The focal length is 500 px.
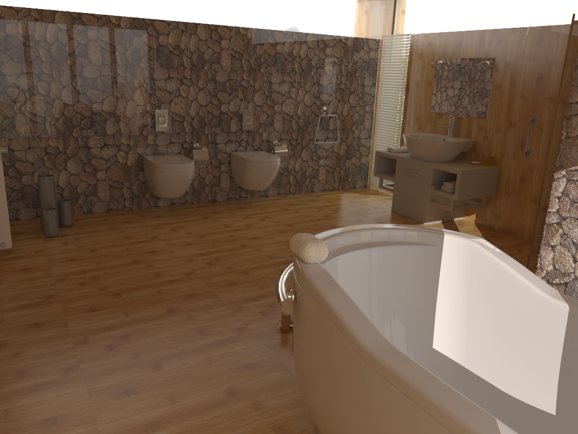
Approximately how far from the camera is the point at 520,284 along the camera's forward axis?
1829 millimetres

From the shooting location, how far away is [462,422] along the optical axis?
3.58 feet

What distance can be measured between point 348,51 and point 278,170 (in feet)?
5.37

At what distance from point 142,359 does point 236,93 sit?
10.6 feet

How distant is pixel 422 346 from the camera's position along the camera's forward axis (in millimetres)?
2135

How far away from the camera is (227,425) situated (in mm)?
1919

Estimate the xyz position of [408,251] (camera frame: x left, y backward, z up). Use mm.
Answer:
(-508, -2130, -148)

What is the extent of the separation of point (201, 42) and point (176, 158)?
1.11 meters

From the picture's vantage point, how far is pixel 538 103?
3.41m

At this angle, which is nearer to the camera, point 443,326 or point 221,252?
point 443,326

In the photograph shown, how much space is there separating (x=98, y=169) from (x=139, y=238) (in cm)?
94

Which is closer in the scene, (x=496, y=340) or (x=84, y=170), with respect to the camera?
(x=496, y=340)

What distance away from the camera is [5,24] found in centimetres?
387

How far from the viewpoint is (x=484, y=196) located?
14.7ft

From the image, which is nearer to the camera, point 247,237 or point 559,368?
point 559,368

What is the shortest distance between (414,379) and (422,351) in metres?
0.95

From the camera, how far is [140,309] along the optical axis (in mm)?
2809

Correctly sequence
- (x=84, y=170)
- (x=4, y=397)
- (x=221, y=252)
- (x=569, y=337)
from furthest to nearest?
(x=84, y=170), (x=221, y=252), (x=4, y=397), (x=569, y=337)

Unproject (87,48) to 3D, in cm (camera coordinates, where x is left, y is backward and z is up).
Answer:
(168, -419, 141)

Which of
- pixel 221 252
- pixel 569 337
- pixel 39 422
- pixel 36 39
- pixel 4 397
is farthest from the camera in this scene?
pixel 36 39

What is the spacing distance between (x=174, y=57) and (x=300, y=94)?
1394 millimetres

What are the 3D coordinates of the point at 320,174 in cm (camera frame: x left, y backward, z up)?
(-36, -571, 48)

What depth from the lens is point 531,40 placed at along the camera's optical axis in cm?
331
